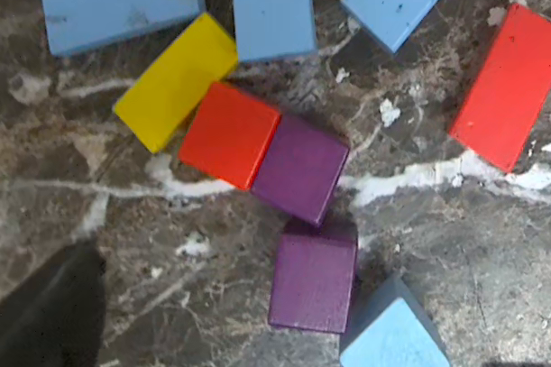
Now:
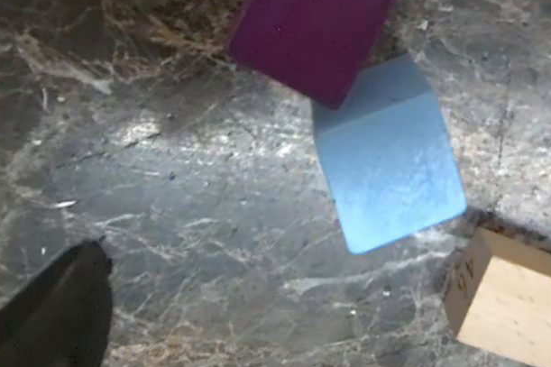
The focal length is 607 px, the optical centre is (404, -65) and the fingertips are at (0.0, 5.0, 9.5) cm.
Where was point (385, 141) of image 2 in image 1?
[382, 342]
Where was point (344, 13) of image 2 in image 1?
[332, 272]
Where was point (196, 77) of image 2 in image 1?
[266, 347]
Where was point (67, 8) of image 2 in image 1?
[176, 335]
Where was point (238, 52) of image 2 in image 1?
[280, 324]
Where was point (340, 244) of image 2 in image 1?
out of view
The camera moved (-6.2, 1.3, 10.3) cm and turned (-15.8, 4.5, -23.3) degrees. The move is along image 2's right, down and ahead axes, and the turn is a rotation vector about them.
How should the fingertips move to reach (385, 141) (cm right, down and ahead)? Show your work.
Match in image 1: (382, 342)
Lens distortion: small, but non-square pixels can throw off triangulation
Estimated depth ≈ 13.8 cm
Right of the camera ≈ -0.4 cm
Down from the camera ≈ 4.4 cm
Offset = (right, down, depth) - fingertips = (-0.4, 4.4, 13.8) - (0.0, 5.0, 9.5) = (-0.4, -0.6, 4.3) cm
Between the fingers? no
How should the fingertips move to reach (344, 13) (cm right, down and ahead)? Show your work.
Match in image 1: (332, 272)
Lens distortion: small
Without the rotation = (332, 272) rotated by (15.8, -4.5, 23.3) degrees = (207, 27)
Disparity in x = 207 - 344 = -137 px
Pixels from centre = 207 - 404 = -197 px
Depth = (focal length × move right - pixels from centre × move ahead) / disparity = (607 × (-6.2) - (-197) × 10.3) / (-137) = (-3763.4 - (-2029.1)) / (-137) = -1734.3 / (-137) = 12.7 cm
Right of the camera = (x - centre x) × depth / focal length = (344 - 404) × 12.7 / 607 = -1.3 cm
Down from the camera = (y - centre y) × depth / focal length = (13 - (-65)) × 12.7 / 607 = 1.6 cm
Offset = (right, down, depth) - fingertips = (-1.3, 1.6, 12.7) - (0.0, 5.0, 9.5) = (-1.3, -3.4, 3.2) cm
Between the fingers? no
